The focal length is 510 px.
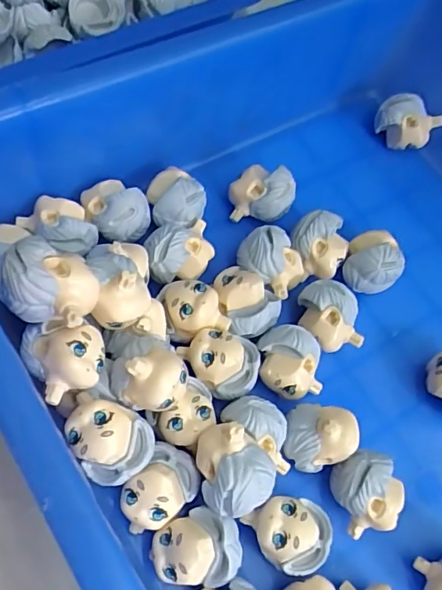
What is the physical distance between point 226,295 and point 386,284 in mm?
71

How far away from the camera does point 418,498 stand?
0.196m

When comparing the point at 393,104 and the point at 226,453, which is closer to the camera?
the point at 226,453

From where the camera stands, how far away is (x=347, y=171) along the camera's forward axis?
0.262 m

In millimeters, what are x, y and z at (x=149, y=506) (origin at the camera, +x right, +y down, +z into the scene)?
(-23, 66, 156)

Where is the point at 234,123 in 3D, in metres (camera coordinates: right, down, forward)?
(0.006, -0.077, 0.241)

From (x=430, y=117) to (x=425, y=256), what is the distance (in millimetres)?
69

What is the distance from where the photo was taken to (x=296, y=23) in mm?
212

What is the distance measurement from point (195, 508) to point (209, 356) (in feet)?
0.168

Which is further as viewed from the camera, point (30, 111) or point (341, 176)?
point (341, 176)

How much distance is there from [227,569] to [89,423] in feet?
0.207

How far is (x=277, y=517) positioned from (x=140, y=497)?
44 mm

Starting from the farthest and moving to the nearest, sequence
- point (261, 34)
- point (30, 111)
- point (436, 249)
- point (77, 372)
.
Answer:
point (436, 249), point (261, 34), point (30, 111), point (77, 372)

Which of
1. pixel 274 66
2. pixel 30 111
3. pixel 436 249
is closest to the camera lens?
pixel 30 111

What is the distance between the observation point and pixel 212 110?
8.89 inches

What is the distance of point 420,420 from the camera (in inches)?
8.28

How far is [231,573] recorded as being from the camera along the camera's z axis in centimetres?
15.4

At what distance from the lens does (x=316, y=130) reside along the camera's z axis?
26.6 cm

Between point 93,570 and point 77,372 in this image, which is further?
point 77,372

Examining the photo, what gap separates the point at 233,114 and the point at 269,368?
11.7 cm

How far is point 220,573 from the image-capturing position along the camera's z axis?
0.509ft

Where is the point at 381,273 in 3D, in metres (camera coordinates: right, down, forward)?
(0.065, -0.008, 0.213)

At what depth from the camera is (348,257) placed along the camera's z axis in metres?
0.219
